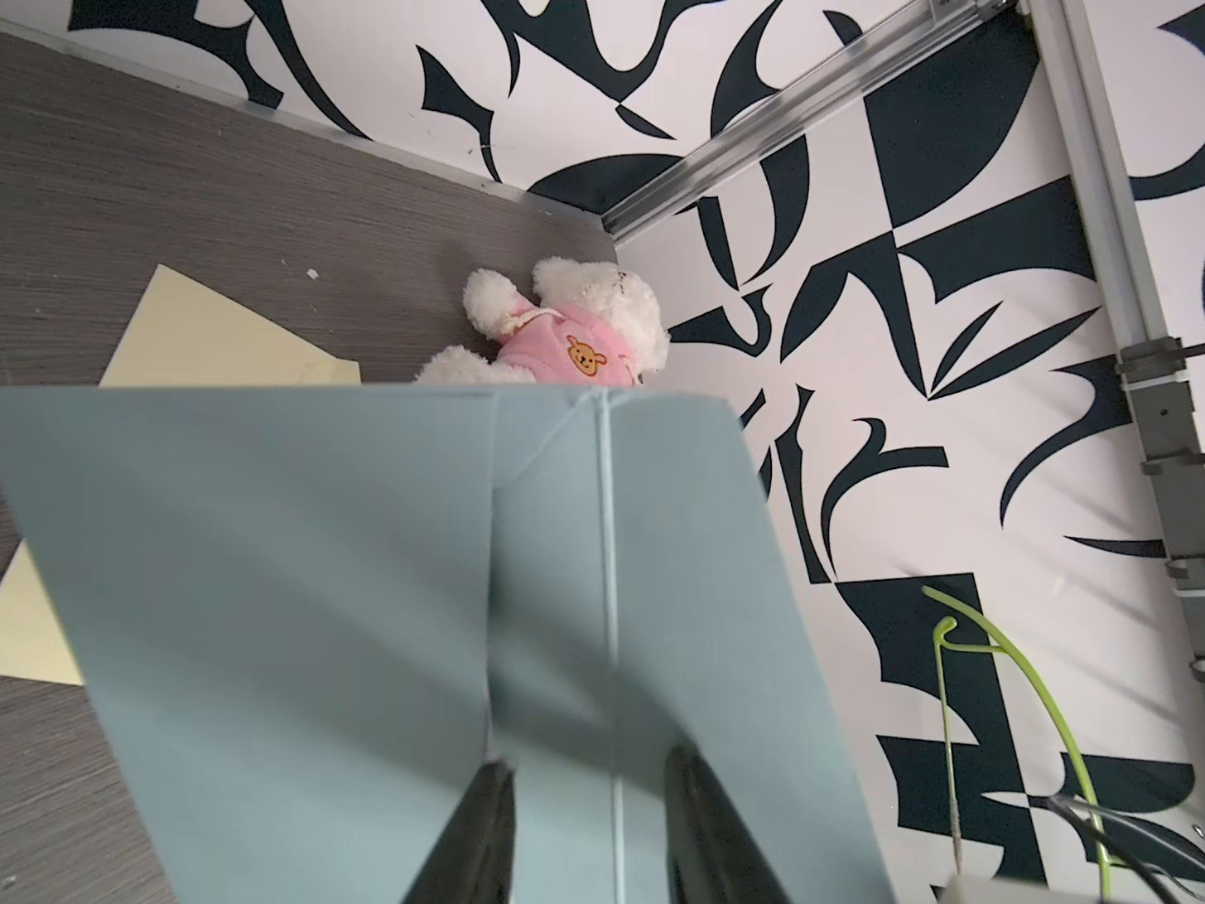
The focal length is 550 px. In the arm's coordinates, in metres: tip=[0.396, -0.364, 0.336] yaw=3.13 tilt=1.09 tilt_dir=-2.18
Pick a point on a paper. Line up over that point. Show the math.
Paper: pixel (197, 340)
Spot straight below the gripper: (584, 791)
Error right in the picture ~ -0.025 m
Error up in the picture ~ 0.206 m
Picture right, in the arm's axes = (cos(yaw), sin(yaw)) = (cos(3.13), sin(3.13)) = (-1.000, 0.012)
Picture up, in the arm's axes = (-sin(yaw), cos(yaw)) = (-0.012, -1.000)
Move = error right * picture right + error up * picture up = -0.025 * (-1.000, 0.012) + 0.206 * (-0.012, -1.000) = (0.023, -0.206) m
Goal = tip + move = (0.396, -0.364) + (0.023, -0.206) = (0.419, -0.570) m
Distance to move = sqrt(0.023**2 + (-0.206)**2) = 0.207 m
Lined up already (within 0.02 m)? 0.207 >= 0.02, so no
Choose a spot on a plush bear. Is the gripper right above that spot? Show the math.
Plush bear: pixel (589, 336)
Spot straight below the gripper: (584, 791)
Error right in the picture ~ 0.237 m
Error up in the picture ~ 0.297 m
Picture right, in the arm's axes = (cos(yaw), sin(yaw)) = (cos(3.13), sin(3.13)) = (-1.000, 0.012)
Picture up, in the arm's axes = (-sin(yaw), cos(yaw)) = (-0.012, -1.000)
Move = error right * picture right + error up * picture up = 0.237 * (-1.000, 0.012) + 0.297 * (-0.012, -1.000) = (-0.241, -0.294) m
Goal = tip + move = (0.396, -0.364) + (-0.241, -0.294) = (0.155, -0.658) m
Distance to move = sqrt((-0.241)**2 + (-0.294)**2) = 0.380 m
Lined up (within 0.02 m)? 0.380 >= 0.02, so no
